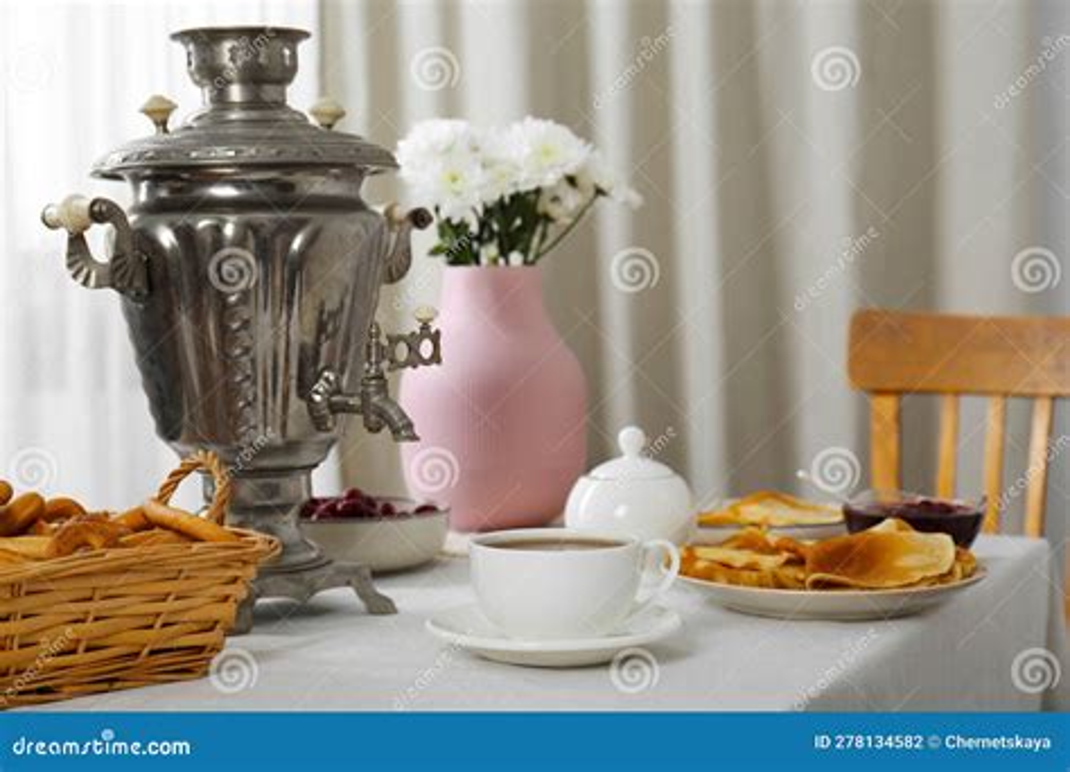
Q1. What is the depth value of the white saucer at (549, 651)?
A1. 1.60 metres

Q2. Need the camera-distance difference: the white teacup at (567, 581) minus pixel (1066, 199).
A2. -1.09 metres

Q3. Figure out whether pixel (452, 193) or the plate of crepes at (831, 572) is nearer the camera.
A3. the plate of crepes at (831, 572)

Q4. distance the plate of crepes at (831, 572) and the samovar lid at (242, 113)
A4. 0.52 metres

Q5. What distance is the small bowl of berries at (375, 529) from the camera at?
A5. 1.93 metres

